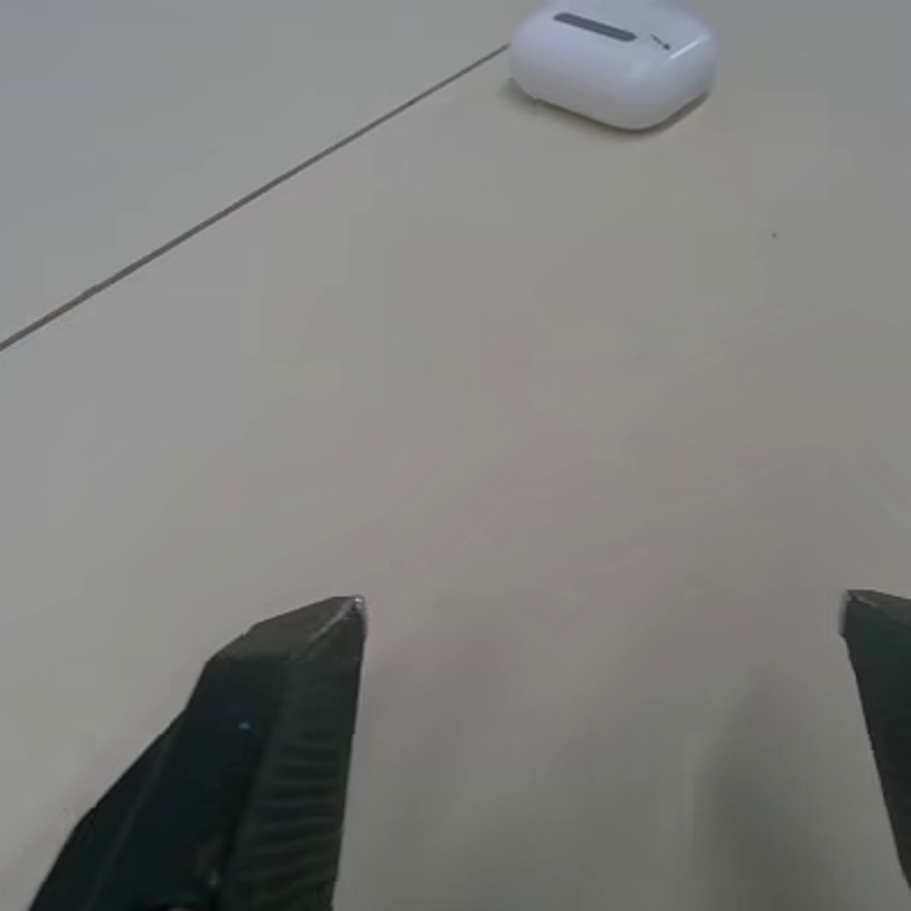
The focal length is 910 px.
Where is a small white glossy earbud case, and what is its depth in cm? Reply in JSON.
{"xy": [625, 67], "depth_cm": 22.8}
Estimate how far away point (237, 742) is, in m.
0.069
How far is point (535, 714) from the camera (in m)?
0.132
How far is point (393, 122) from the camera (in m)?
0.244
